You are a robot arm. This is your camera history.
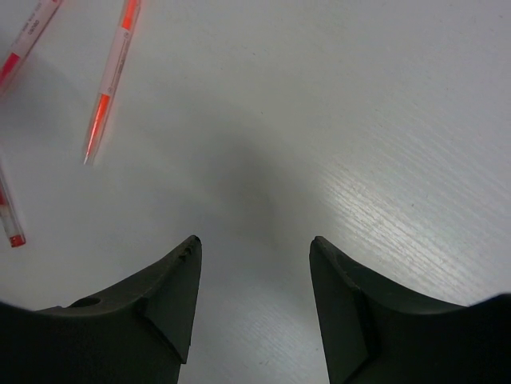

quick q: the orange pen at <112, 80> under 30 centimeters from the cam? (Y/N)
Y
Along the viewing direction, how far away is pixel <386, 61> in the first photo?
20 centimeters
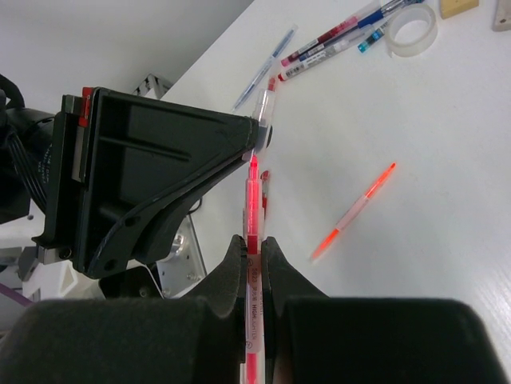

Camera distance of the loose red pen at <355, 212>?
34 centimeters
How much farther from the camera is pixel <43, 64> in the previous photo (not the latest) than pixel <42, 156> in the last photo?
5 centimeters
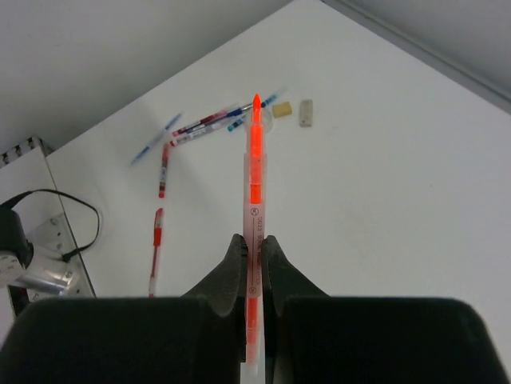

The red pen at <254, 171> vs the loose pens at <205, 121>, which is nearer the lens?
the red pen
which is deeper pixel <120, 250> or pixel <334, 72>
pixel <334, 72>
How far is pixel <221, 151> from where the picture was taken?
57 centimeters
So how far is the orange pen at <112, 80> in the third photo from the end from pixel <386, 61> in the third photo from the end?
19 centimeters
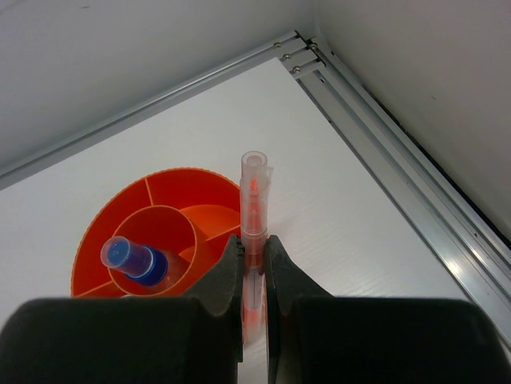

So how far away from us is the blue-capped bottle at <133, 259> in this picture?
17 centimeters
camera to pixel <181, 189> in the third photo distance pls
55 centimeters
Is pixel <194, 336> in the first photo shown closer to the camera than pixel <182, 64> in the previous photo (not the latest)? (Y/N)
Y
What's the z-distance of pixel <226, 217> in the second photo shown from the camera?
46 centimeters
